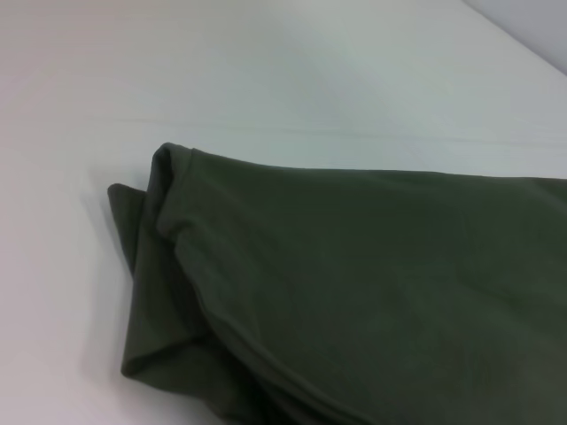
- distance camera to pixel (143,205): 31 cm
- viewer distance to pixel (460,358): 30 cm
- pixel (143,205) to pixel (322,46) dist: 39 cm
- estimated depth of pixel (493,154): 55 cm
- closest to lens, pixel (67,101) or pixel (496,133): pixel (67,101)
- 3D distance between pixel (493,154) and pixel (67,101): 40 cm
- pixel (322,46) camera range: 62 cm
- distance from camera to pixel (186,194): 32 cm
